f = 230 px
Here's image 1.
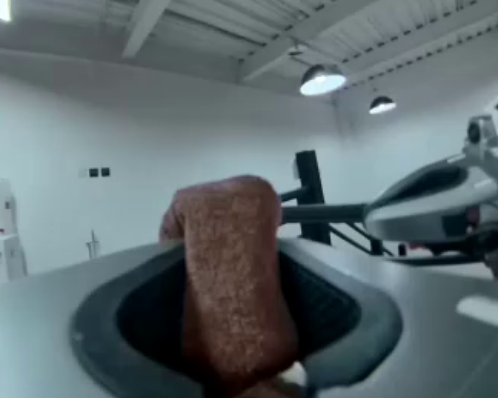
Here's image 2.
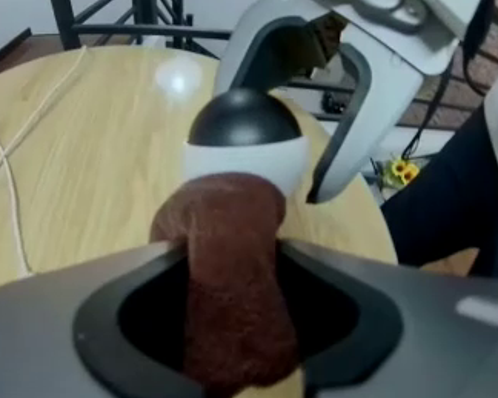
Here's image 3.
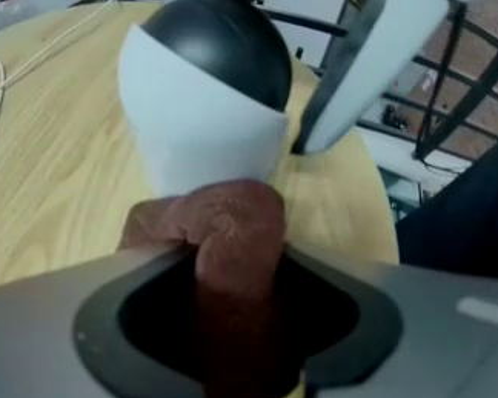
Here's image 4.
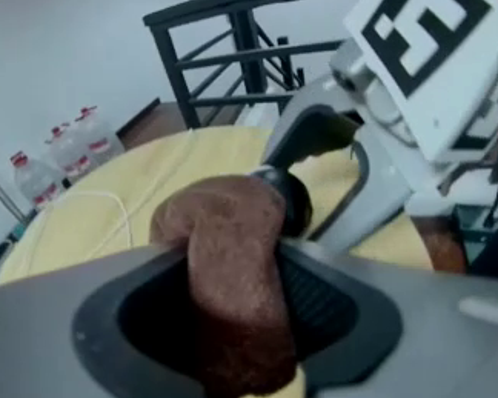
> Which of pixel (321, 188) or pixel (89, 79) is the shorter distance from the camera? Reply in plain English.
Pixel (321, 188) is the nearer one.
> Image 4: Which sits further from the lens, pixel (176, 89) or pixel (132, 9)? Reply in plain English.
Pixel (132, 9) is further away.
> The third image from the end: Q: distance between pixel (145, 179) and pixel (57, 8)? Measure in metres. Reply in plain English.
I'd say 0.82 m.
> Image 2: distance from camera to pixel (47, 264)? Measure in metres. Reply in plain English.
The camera is 0.14 m from pixel (47, 264).
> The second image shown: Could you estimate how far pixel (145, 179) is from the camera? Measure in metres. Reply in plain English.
I'd say 0.20 m.
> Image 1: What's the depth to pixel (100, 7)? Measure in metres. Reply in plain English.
Roughly 1.33 m from the viewpoint.
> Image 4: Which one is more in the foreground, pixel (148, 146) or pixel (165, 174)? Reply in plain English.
Looks like pixel (165, 174).
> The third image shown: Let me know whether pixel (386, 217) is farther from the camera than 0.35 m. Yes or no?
No.
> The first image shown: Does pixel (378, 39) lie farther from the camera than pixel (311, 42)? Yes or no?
Yes.
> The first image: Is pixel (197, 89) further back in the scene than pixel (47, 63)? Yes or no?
Yes.
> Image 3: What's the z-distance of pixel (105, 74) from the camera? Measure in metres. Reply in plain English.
Depth: 0.16 m.
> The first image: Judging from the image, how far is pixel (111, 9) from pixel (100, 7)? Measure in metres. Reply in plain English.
Roughly 0.11 m.
